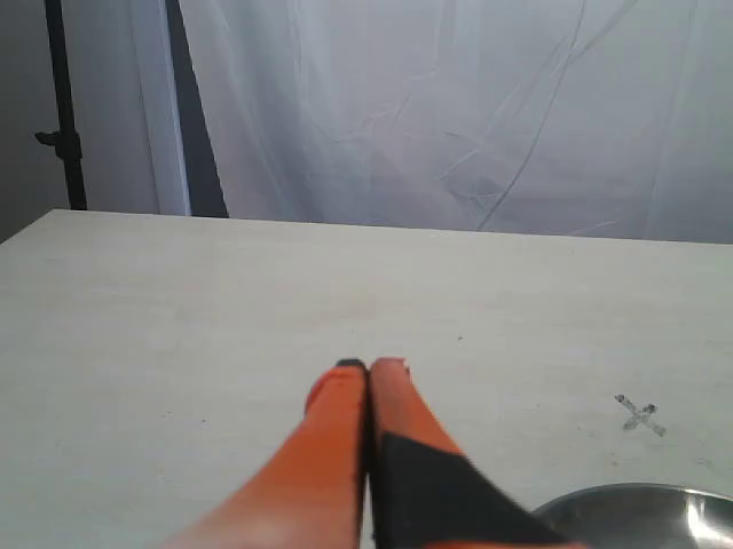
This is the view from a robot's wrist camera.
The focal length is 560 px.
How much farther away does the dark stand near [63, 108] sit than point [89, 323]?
My estimate is 21.4 centimetres.
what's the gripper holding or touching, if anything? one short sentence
There's a reddish object mostly hidden behind the fingertips, but I can't tell if it's being held or touched.
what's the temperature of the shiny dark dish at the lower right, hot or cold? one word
Unknown
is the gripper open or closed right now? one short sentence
The gripper looks closed, or very nearly so, with its fingertips together.
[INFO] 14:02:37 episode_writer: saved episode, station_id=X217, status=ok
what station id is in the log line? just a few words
Station id X217
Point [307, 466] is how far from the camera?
Looks like 7.6 centimetres.
